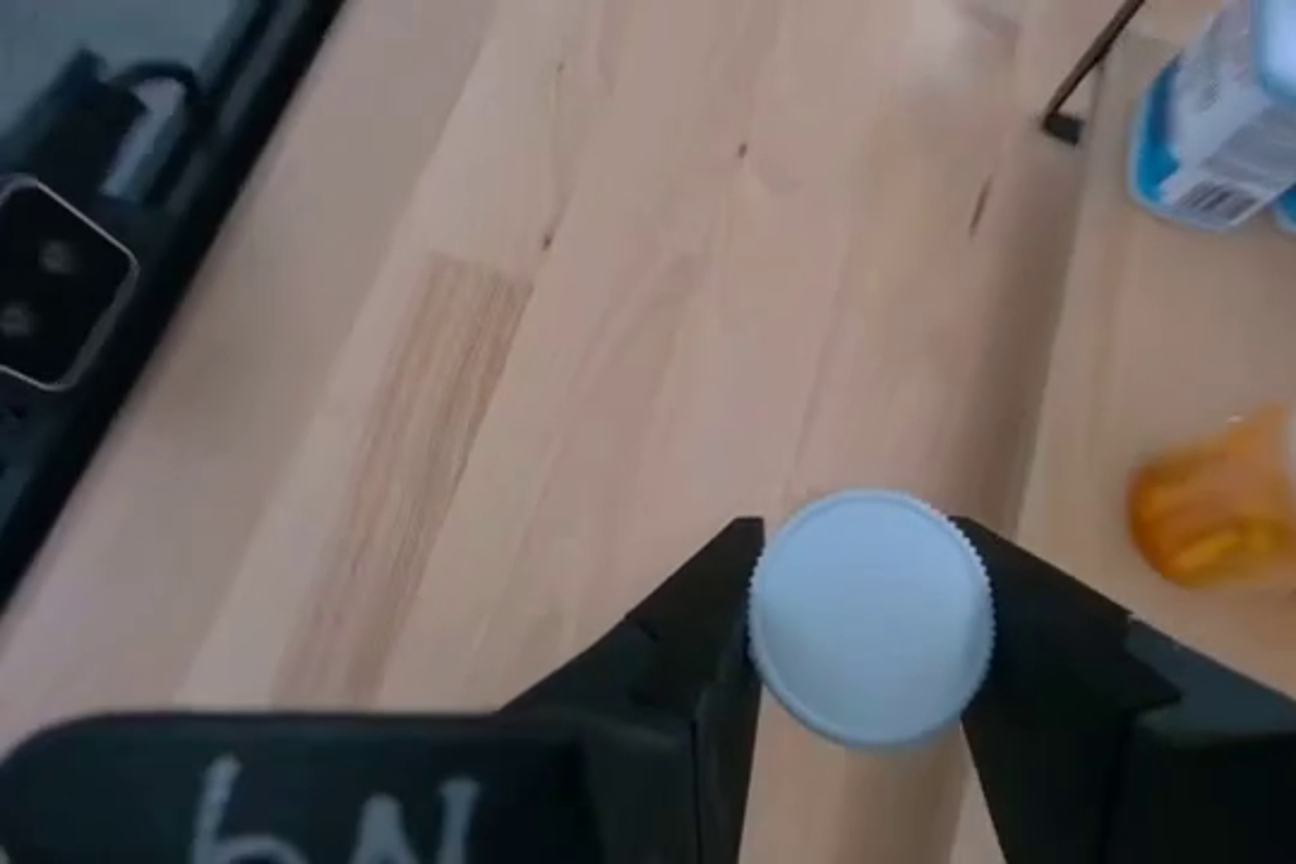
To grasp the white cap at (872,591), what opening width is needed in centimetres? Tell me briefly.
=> To grasp the white cap at (872,591), the gripper must open about 2.6 cm.
